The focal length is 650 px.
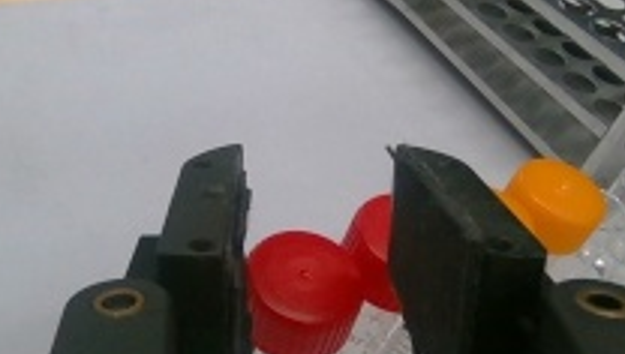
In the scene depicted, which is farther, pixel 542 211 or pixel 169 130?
pixel 169 130

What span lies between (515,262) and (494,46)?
1.098 feet

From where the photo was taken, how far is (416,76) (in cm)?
39.9

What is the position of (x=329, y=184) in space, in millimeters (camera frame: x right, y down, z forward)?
(7, 4, 315)

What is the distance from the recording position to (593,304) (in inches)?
2.90

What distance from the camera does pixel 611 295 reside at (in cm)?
7.4

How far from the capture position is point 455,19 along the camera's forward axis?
0.406 metres

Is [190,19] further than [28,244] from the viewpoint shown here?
Yes

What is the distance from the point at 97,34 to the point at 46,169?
0.113 m

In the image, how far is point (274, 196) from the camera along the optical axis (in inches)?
11.86

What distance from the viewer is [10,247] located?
248 mm

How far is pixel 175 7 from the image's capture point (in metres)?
0.402

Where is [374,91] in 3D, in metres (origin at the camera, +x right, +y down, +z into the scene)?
(0.034, -0.049, 0.380)

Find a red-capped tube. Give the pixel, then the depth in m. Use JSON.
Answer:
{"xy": [304, 295], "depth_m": 0.092}

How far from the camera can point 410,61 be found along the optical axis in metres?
0.410

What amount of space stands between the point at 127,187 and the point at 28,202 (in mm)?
43

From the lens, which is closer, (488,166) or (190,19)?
(488,166)

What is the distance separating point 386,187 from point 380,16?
0.166 metres
